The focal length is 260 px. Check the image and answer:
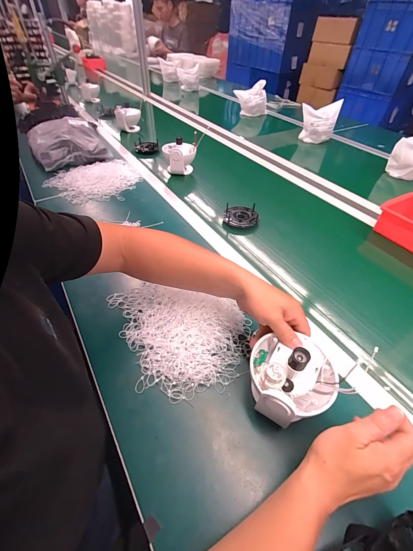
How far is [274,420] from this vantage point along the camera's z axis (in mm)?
359

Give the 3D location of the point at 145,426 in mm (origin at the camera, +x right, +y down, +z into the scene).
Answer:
(-87, 216, 371)

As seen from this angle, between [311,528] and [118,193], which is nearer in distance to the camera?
[311,528]

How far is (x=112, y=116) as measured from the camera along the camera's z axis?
53.37 inches

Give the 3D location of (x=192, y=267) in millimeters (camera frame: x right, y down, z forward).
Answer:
(-22, -13, 415)

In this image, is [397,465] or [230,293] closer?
[397,465]

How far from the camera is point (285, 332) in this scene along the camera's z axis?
375mm

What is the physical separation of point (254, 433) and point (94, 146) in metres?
1.00

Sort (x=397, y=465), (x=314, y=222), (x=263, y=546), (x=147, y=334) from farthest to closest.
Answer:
(x=314, y=222) → (x=147, y=334) → (x=397, y=465) → (x=263, y=546)

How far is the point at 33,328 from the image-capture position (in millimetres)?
285

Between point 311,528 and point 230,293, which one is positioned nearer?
point 311,528

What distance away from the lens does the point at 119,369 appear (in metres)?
0.43

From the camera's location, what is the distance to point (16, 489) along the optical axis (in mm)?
200

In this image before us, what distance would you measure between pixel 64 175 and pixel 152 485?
907mm

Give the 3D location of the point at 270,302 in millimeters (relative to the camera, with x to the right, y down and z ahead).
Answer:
(95, 40, 381)

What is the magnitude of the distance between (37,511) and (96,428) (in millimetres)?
151

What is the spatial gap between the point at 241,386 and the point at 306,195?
70.3 cm

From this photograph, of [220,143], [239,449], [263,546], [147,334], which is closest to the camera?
[263,546]

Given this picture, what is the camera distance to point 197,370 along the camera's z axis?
415 millimetres

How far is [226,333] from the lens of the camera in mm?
463

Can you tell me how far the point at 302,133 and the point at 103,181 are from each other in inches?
36.96

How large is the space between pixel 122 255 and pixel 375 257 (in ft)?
2.21

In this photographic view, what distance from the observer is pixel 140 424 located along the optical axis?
373 mm
